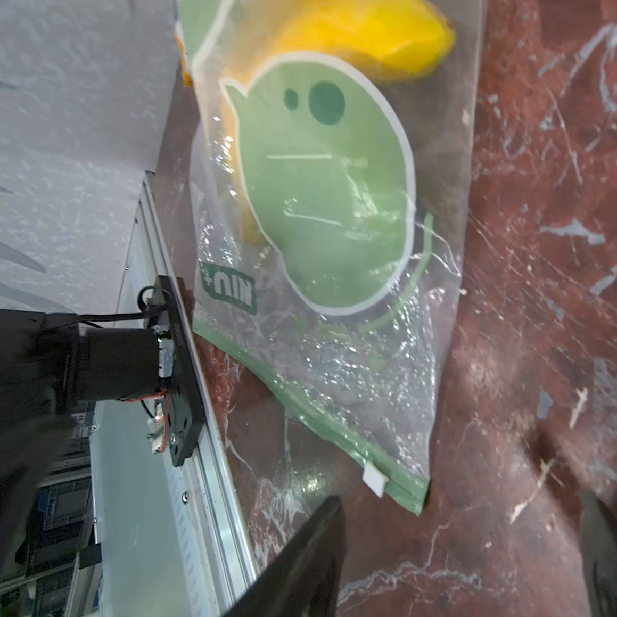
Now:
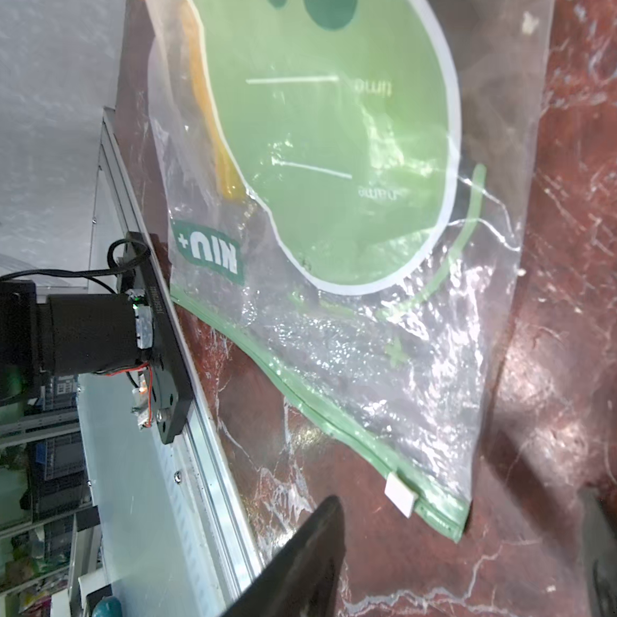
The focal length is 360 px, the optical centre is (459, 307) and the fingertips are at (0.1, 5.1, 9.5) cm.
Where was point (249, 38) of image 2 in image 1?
[271, 129]
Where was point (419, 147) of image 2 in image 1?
[387, 202]
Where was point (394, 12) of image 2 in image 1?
[369, 113]
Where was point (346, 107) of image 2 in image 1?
[337, 175]
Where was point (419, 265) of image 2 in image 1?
[391, 289]
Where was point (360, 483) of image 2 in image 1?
[346, 479]
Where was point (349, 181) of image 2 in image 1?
[339, 227]
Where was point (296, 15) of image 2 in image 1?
[303, 114]
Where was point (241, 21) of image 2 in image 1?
[265, 117]
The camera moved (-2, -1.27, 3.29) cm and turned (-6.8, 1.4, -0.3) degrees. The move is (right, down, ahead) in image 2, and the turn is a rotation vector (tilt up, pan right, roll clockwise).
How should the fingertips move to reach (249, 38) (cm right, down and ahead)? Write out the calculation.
Match in image 1: (271, 129)
Lens distortion: small
With the camera's turn undone = (271, 129) rotated by (6.8, -1.4, 0.3) degrees = (247, 68)
Shift in y = 68 − 38 = 30 px
Pixels from centre = 68 − 307 = -239 px
Depth = (focal length × move down − pixels from centre × move ahead) ÷ shift = (360 × (-1.27) − (-239) × 3.29) ÷ 30 = (-457.2 − (-786.31)) ÷ 30 = 329.11 ÷ 30 = 11.0 cm
Right of the camera ≈ -6.4 cm
Down from the camera ≈ -7.7 cm
From the fingertips = (right, down, depth) − fingertips = (-6.4, -7.7, 11.0) − (0.1, 5.1, 9.5) = (-6.5, -12.8, 1.5) cm
Between the fingers? no
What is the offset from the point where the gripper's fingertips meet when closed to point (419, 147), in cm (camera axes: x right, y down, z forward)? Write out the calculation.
Match in image 1: (387, 202)
Lens distortion: small
With the camera's turn undone = (387, 202) rotated by (6.8, -1.4, 0.3) degrees = (375, 153)
Shift in x = 375 − 419 = -44 px
Pixels from centre = 375 − 459 = -84 px
Depth = (focal length × move right − pixels from centre × move ahead) ÷ shift = (360 × (-2) − (-84) × 3.29) ÷ (-44) = (-720 − (-276.36)) ÷ (-44) = -443.64 ÷ (-44) = 10.1 cm
Right of the camera ≈ -1.1 cm
Down from the camera ≈ -4.2 cm
From the fingertips = (right, down, depth) − fingertips = (-1.1, -4.2, 10.1) − (0.1, 5.1, 9.5) = (-1.2, -9.3, 0.6) cm
Between the fingers? no
